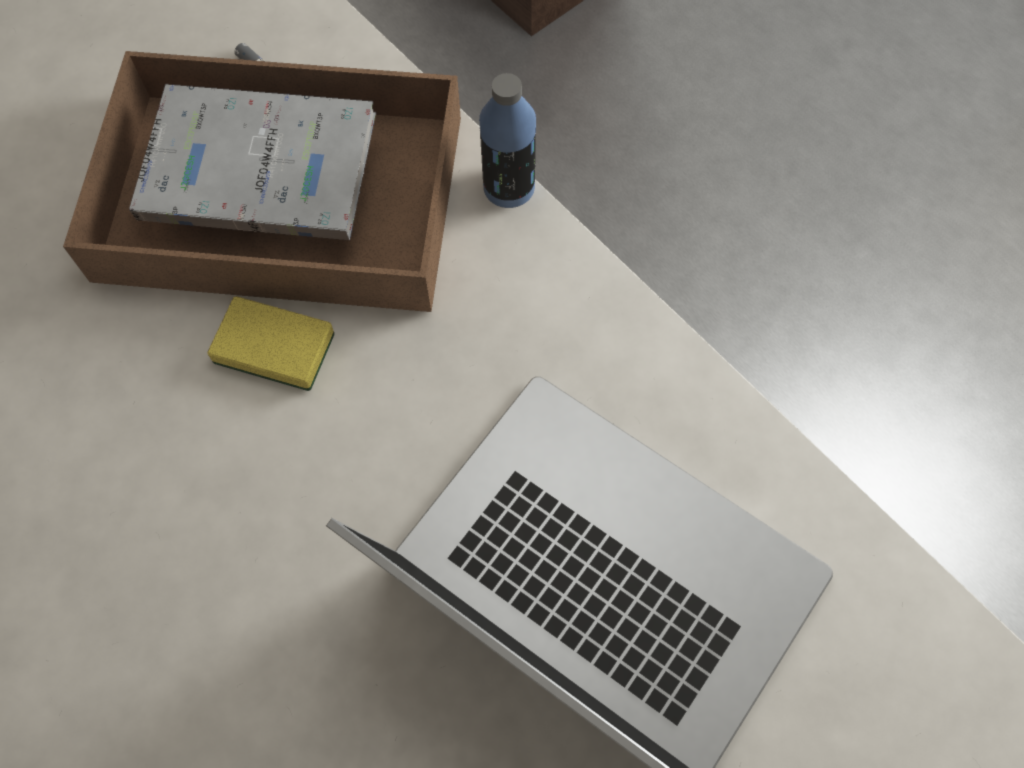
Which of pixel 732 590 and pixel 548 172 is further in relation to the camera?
pixel 548 172

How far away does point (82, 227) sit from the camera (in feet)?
3.721

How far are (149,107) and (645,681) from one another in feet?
2.846

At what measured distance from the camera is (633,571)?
3.362ft

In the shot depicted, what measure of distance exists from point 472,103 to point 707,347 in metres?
1.479

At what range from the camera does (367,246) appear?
118.8 centimetres

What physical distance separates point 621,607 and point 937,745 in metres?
0.308

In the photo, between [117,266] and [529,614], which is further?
[117,266]

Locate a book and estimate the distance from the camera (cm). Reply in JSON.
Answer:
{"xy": [255, 162], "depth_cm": 115.3}

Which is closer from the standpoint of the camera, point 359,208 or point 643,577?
point 643,577

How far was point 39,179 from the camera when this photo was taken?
123.4cm

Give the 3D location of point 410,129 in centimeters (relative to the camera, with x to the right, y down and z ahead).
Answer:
(-11.9, -29.9, 125.3)

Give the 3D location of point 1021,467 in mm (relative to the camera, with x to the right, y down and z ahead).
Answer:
(991, 162, 2077)

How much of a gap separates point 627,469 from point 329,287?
0.366 m

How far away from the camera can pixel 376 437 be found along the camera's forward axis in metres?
1.098

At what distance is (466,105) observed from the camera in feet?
8.037

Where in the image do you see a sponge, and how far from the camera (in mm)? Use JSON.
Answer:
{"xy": [271, 343], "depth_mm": 1116}

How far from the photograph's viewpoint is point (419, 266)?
117.7 centimetres

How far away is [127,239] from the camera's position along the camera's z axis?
3.922 ft
